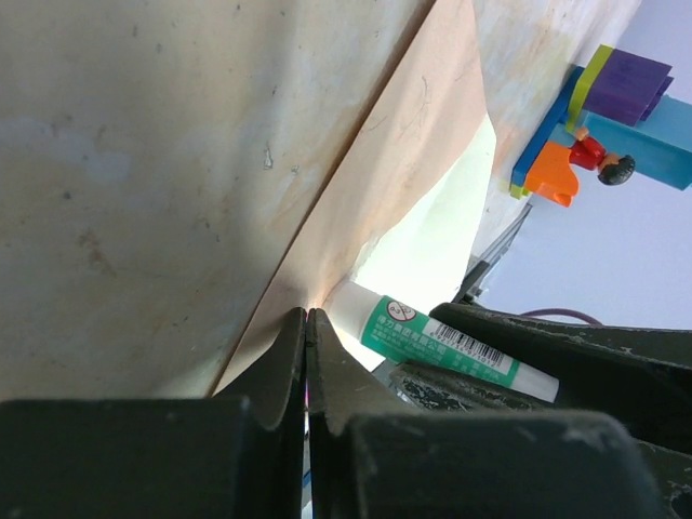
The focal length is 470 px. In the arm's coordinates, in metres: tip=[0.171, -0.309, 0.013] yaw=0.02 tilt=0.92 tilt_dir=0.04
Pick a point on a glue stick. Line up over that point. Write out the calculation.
Glue stick: at (399, 332)
Spot straight below the gripper: (297, 314)
Offset right in the picture ≈ 0.017 m
Offset up in the picture ≈ -0.004 m
Picture right, in the arm's axes = (cos(yaw), sin(yaw)) = (cos(0.02), sin(0.02)) = (1.000, 0.020)
Picture up, in the arm's axes = (-sin(yaw), cos(yaw)) = (-0.020, 1.000)
Move = offset right × picture right + offset up × picture up = 0.017 × (1.000, 0.020) + (-0.004) × (-0.020, 1.000) = (0.017, -0.004) m
New position = tip + move = (0.171, -0.309) + (0.017, -0.004) = (0.188, -0.313) m
Distance to move = √(0.017² + (-0.004)²) = 0.017 m
Lined up already (within 0.02 m)? 0.017 < 0.02, so yes
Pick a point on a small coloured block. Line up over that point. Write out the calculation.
Small coloured block: at (631, 76)
Spot straight below the gripper: (297, 314)
Offset right in the picture ≈ 0.313 m
Offset up in the picture ≈ -0.032 m (as if seen from straight overhead; perspective puts the point's pixel above the landing spot)
Picture right, in the arm's axes = (cos(yaw), sin(yaw)) = (cos(0.02), sin(0.02)) = (1.000, 0.020)
Picture up, in the arm's axes = (-sin(yaw), cos(yaw)) = (-0.020, 1.000)
Move = offset right × picture right + offset up × picture up = 0.313 × (1.000, 0.020) + (-0.032) × (-0.020, 1.000) = (0.314, -0.026) m
New position = tip + move = (0.171, -0.309) + (0.314, -0.026) = (0.485, -0.335) m
Distance to move = √(0.314² + (-0.026)²) = 0.315 m
Lined up already (within 0.02 m)? 0.315 ≥ 0.02, so no
